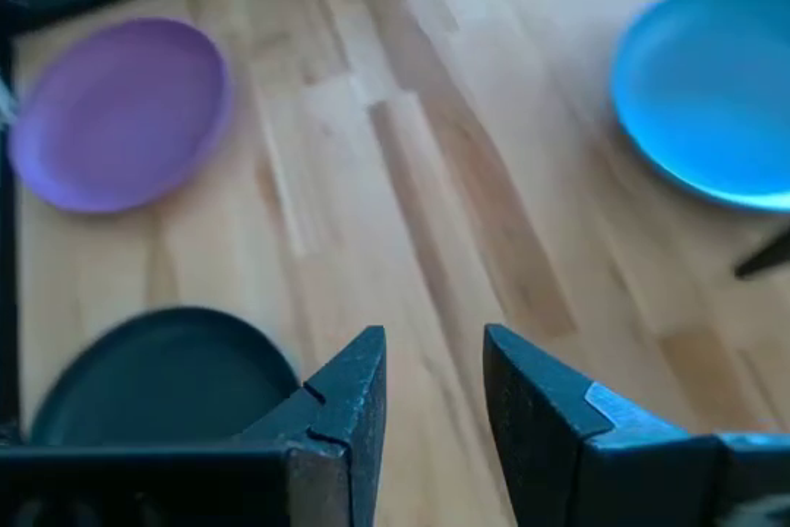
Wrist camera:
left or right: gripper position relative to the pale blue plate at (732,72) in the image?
left
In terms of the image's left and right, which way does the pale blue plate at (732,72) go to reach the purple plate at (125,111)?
left
